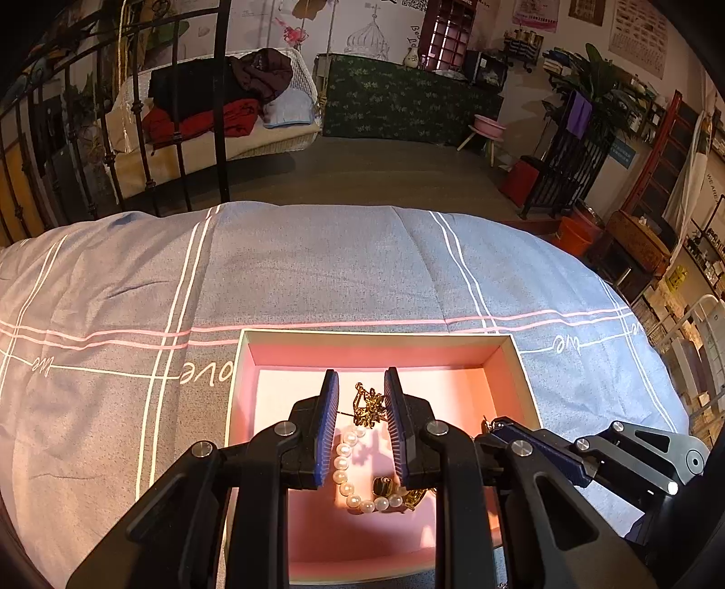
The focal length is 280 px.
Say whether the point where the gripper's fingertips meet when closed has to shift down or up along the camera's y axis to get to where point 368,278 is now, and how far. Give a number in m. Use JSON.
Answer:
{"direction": "up", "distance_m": 0.062}

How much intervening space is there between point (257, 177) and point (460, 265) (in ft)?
4.954

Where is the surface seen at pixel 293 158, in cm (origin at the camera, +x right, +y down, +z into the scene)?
(-46.4, -98.9, 165.1)

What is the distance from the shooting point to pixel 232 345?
212 mm

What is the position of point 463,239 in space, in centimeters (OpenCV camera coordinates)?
(13.6, -8.8, 34.8)

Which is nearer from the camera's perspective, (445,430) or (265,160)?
(445,430)

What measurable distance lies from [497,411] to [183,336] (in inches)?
11.13

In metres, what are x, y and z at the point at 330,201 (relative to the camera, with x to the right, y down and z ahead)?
(-0.160, -0.525, 1.338)

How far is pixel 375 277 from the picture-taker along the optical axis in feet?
0.930

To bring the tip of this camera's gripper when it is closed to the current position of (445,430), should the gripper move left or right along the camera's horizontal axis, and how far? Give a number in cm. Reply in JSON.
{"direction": "right", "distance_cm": 2.6}

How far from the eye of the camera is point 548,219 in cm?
168.3

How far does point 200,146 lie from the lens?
92.5 centimetres

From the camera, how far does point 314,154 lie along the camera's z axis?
1.733 metres

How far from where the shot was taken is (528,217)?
1.623 meters

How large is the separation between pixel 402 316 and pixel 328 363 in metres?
0.090

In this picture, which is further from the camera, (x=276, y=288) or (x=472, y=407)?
(x=276, y=288)

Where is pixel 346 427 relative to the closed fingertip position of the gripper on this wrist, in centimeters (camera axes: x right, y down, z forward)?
(-1.1, 5.1, 5.3)

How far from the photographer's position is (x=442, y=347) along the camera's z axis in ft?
0.655

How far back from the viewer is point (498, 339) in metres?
0.199

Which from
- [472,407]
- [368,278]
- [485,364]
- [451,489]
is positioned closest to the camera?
[451,489]

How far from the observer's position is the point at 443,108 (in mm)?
2064

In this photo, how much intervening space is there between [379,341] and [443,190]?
5.676 feet

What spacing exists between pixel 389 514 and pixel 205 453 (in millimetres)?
142

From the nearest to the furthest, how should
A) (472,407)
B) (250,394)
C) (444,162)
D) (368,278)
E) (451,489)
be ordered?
(451,489)
(250,394)
(472,407)
(368,278)
(444,162)

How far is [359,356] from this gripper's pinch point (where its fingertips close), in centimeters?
6.8

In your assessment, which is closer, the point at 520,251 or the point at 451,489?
the point at 451,489

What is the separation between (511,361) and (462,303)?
9.8cm
